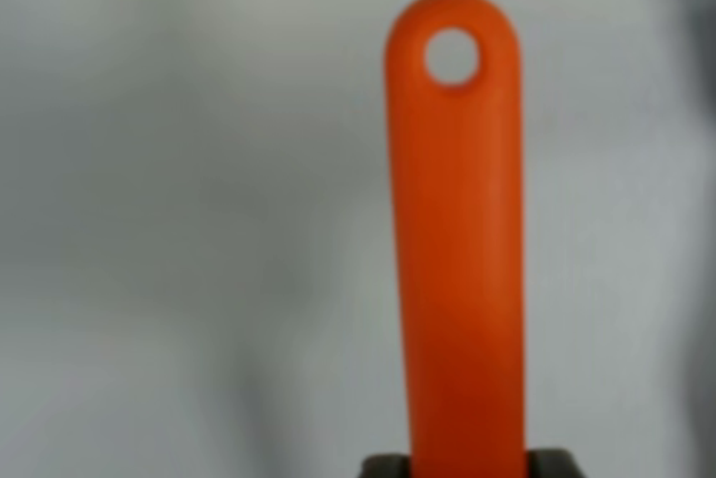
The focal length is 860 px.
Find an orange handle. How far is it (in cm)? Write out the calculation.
Location: (455, 133)
Opposite edges: (402, 305), (522, 303)
Size in pixels = sqrt((522 - 402)^2 + (305 - 303)^2) = 120 px
Actual size: about 1.3 cm
Depth = focal length * actual size / size in pixels = 860 * 1.3 / 120 = 9.3 cm
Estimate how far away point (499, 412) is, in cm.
9.7
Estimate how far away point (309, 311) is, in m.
0.17
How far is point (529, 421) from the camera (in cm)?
17.4
